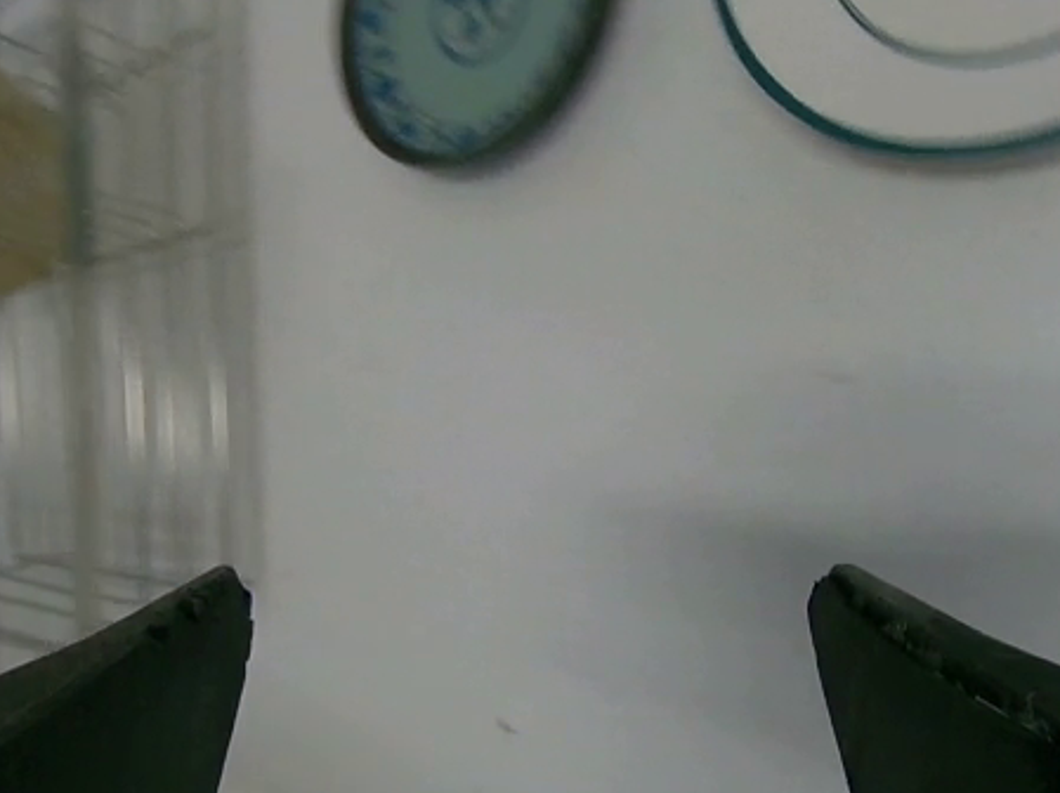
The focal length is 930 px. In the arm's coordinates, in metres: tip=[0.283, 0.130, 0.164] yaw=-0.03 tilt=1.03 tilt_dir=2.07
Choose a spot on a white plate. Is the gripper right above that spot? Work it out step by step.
White plate: pixel (924, 8)
Where the gripper would land: (891, 516)
Error right in the picture ≈ 0.013 m
Error up in the picture ≈ 0.153 m
Picture right, in the arm's axes = (cos(yaw), sin(yaw)) = (cos(-0.03), sin(-0.03)) = (1.000, -0.030)
Picture up, in the arm's axes = (-sin(yaw), cos(yaw)) = (0.030, 1.000)
Move = error right · picture right + error up · picture up = 0.013 · (1.000, -0.030) + 0.153 · (0.030, 1.000) = (0.018, 0.153) m
Goal = tip + move = (0.283, 0.130) + (0.018, 0.153) = (0.301, 0.283) m
Length of the move = √(0.018² + 0.153²) = 0.154 m
Lined up (within 0.02 m)? 0.154 ≥ 0.02, so no
